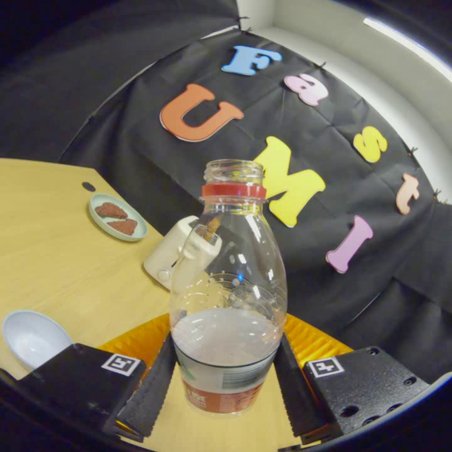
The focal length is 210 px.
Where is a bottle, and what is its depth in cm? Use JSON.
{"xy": [228, 284], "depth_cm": 8.3}
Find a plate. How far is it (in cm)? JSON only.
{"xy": [99, 198], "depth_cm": 53.5}
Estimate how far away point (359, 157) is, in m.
0.808
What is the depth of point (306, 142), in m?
0.788
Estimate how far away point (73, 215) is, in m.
0.402
